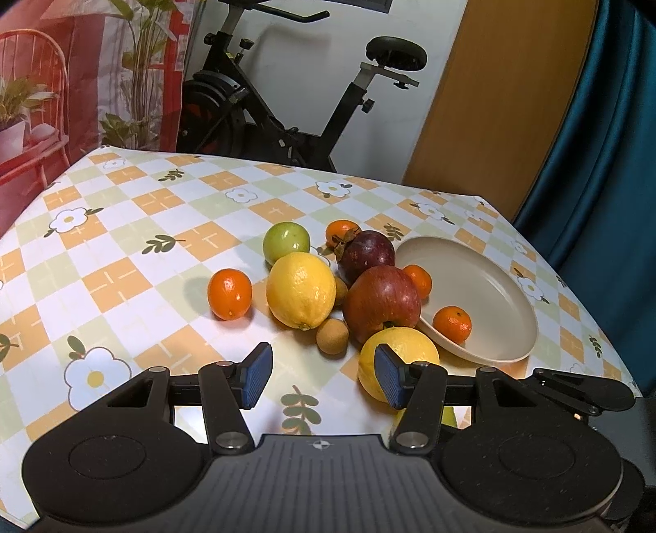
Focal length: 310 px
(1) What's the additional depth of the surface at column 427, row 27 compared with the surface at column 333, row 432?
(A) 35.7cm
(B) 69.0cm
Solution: B
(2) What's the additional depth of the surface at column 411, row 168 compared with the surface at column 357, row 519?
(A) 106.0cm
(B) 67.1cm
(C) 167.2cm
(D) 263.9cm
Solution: B
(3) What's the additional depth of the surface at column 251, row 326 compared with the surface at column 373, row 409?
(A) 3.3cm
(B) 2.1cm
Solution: A
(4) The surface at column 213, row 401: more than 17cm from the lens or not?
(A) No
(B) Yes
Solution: A
